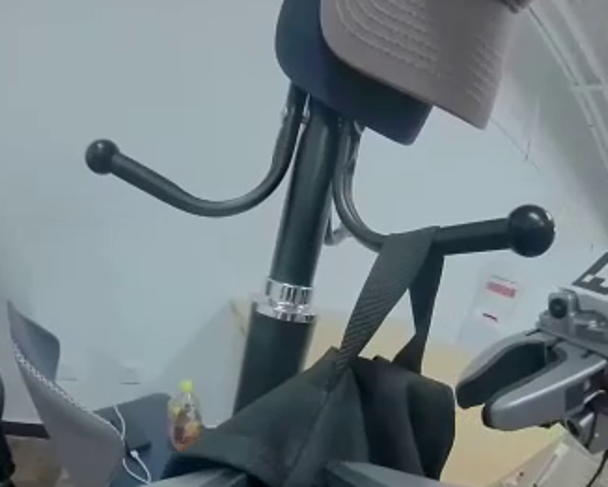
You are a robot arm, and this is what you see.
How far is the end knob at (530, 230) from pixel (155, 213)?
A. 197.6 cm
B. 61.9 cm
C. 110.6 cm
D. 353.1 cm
C.
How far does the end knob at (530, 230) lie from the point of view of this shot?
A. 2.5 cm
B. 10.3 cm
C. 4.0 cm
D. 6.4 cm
B.
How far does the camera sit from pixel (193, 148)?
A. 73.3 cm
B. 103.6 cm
B.
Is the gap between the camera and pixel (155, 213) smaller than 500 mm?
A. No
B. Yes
A.
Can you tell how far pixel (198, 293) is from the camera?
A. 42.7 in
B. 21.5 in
A.
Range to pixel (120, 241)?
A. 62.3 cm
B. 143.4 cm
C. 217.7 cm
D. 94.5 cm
D.
